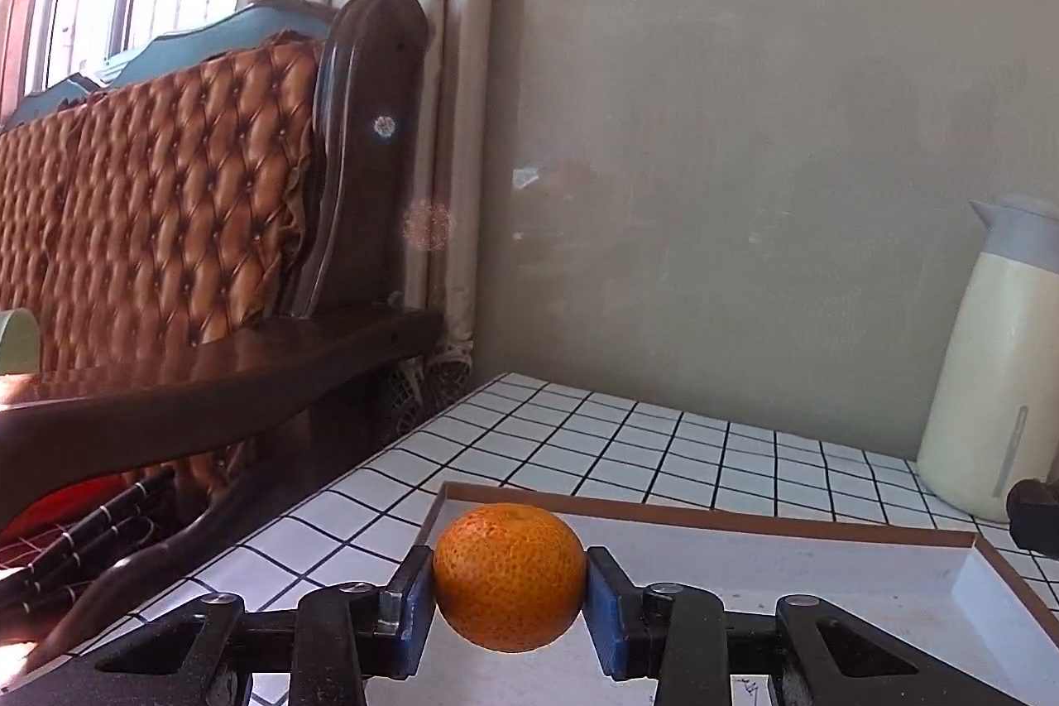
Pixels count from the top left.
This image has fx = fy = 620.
Between the wooden sofa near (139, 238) and the shallow white box, the one that lies farther from the camera is the wooden sofa.
The distance between the camera and the orange tangerine comes out to 12.4 centimetres.
The span of the orange tangerine from edge to edge is 3.3 centimetres.
The distance of the wooden sofa from the orange tangerine near (509, 578) is about 66.6 centimetres.
